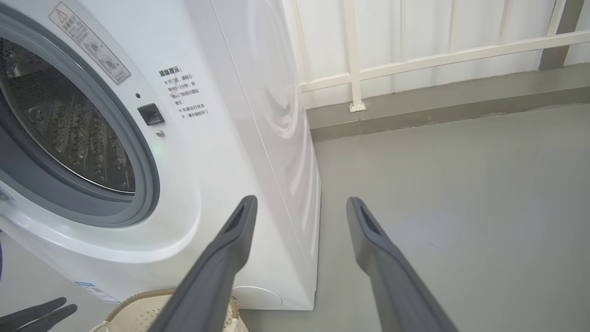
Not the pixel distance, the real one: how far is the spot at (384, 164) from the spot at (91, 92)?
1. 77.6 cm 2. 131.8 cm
1
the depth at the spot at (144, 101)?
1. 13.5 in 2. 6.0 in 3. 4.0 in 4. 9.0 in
4
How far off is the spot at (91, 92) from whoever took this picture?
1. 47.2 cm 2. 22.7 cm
2
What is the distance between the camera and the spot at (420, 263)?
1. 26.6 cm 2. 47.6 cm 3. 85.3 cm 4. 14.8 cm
2
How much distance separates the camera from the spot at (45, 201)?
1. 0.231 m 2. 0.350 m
2
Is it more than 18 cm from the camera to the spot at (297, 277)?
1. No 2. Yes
2
